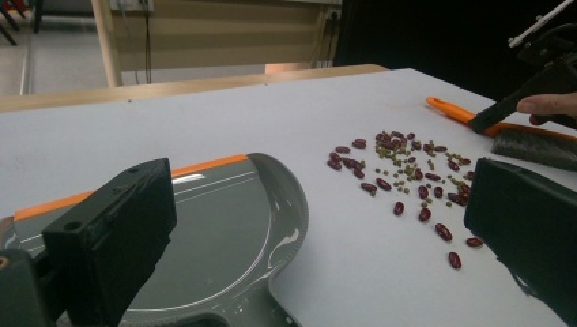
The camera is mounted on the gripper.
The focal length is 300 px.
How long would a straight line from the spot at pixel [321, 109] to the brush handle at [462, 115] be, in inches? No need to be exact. roughly 8 inches
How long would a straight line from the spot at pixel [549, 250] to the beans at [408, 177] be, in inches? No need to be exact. roughly 9 inches
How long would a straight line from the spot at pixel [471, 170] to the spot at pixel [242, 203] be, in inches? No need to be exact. roughly 10 inches
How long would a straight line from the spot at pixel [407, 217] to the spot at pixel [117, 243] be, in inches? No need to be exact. roughly 9 inches
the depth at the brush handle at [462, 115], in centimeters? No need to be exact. roughly 44 centimeters
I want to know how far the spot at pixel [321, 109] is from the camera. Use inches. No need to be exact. roughly 16 inches
